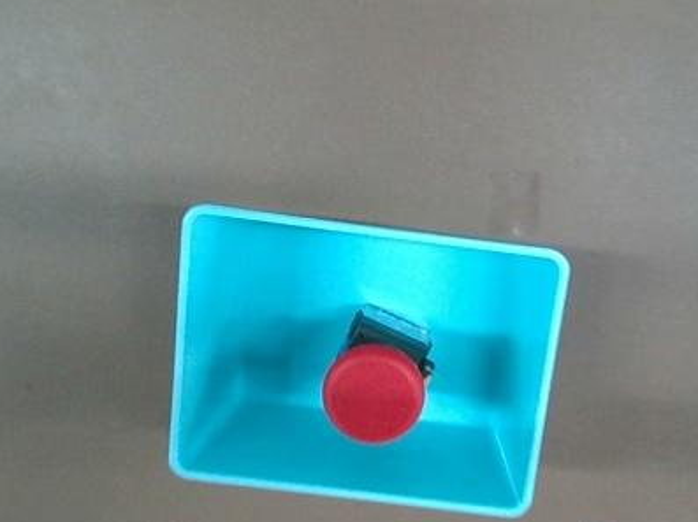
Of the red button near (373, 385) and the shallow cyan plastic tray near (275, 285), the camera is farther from the shallow cyan plastic tray.
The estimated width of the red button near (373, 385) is 3.9 cm.
